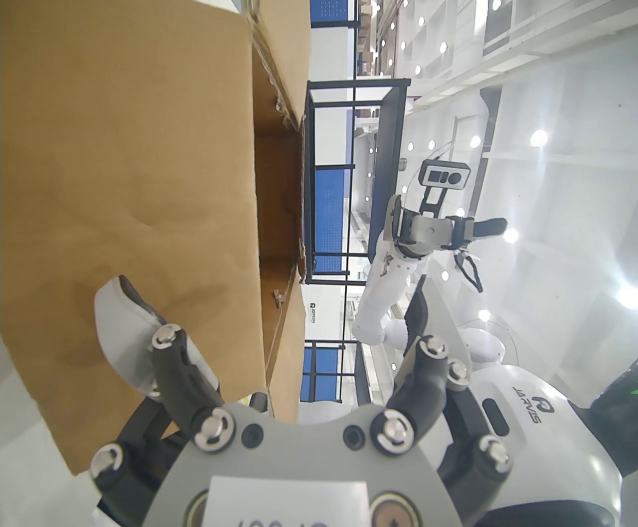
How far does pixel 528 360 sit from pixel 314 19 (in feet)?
19.64

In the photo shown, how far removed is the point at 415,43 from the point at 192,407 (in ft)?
21.70

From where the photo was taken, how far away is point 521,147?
3.62 m

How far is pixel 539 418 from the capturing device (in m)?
0.35

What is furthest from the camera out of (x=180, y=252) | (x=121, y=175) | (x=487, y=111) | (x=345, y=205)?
(x=487, y=111)

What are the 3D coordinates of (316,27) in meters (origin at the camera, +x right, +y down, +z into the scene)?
(0.119, -2.472, 2.321)

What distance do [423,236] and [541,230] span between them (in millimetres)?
4972

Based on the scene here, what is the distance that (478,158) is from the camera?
14.077 feet

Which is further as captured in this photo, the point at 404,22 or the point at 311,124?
the point at 404,22

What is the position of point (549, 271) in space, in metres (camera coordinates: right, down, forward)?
(3.991, 0.064, 3.655)

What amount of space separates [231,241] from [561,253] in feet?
17.01

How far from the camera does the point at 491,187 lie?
13.918 ft

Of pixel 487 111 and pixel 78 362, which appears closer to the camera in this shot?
pixel 78 362

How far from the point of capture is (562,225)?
3.35m

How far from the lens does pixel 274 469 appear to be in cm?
5.0

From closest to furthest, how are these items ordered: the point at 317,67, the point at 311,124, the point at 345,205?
the point at 311,124 → the point at 317,67 → the point at 345,205

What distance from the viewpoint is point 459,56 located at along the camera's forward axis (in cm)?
379.1

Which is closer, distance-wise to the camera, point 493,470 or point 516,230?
point 493,470

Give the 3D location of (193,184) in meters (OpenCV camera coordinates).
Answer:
(-0.054, -0.040, 0.113)

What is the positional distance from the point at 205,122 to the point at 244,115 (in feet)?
0.07

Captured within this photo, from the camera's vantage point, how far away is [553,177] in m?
3.35

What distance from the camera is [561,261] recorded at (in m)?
3.45

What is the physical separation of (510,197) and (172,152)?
545.3 cm
